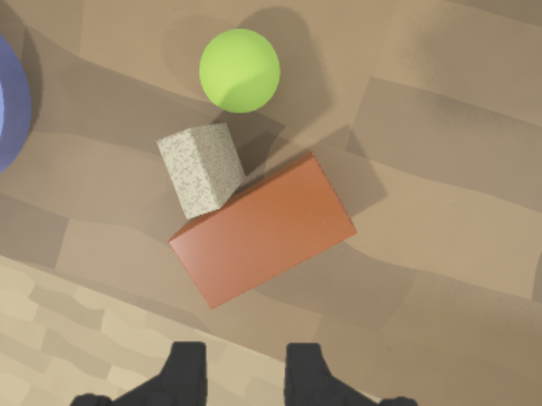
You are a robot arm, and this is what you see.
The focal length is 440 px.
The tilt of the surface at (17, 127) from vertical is 0 degrees.
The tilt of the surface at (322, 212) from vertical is 90 degrees.
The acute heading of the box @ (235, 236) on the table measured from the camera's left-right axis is 31 degrees.
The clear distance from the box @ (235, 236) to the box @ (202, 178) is 0.2 in.
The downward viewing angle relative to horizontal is 78 degrees.
